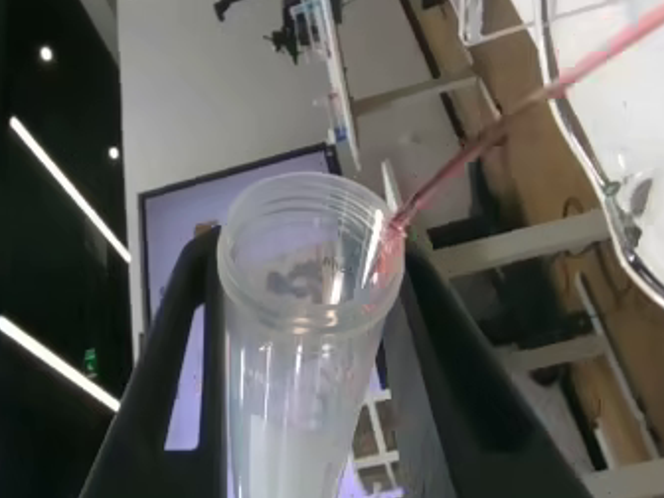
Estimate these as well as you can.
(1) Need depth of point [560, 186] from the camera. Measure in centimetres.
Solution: 257.7 cm.
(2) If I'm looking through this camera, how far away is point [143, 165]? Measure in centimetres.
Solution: 394.0 cm.
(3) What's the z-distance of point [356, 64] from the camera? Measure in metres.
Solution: 4.328 m.
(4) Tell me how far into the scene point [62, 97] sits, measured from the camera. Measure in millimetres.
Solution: 5720 mm.
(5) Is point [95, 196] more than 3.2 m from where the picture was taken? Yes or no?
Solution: Yes.
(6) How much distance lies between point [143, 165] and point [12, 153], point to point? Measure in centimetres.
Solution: 177.3 cm.
